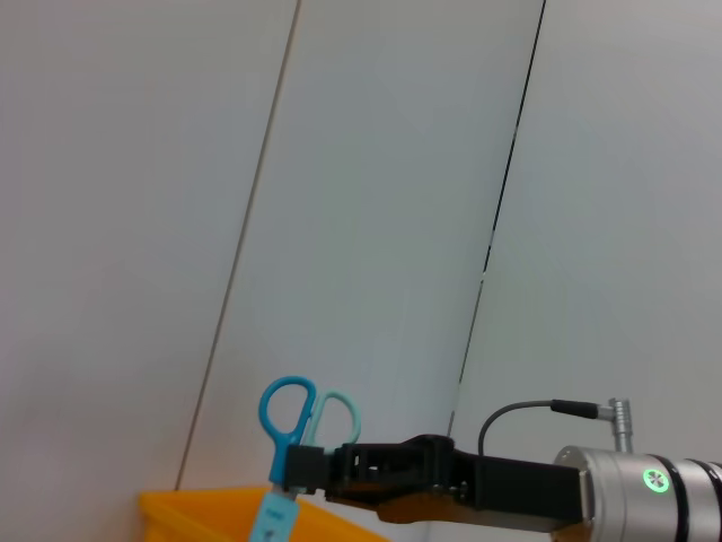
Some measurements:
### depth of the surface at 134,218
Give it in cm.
46.9 cm.

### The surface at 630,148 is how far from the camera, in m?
0.788 m.

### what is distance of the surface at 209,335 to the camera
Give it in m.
0.532 m.

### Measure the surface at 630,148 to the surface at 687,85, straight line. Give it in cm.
8.7 cm.

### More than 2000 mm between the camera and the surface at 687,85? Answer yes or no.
No.

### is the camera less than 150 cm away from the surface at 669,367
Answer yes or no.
Yes.

